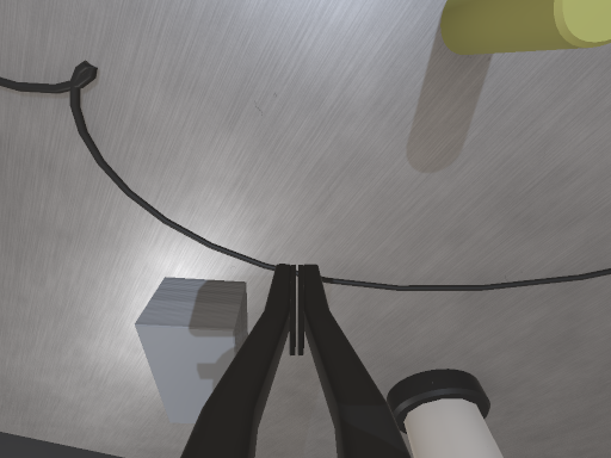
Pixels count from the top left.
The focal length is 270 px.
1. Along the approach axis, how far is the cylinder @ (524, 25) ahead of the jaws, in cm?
2.0 centimetres
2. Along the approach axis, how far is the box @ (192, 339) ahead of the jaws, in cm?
2.9 centimetres
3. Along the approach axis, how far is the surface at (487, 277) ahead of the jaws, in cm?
6.7 centimetres
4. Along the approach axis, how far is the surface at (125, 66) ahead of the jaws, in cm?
7.1 centimetres
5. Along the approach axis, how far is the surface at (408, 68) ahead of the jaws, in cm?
7.0 centimetres
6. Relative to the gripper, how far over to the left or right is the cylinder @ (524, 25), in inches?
2.4 inches right
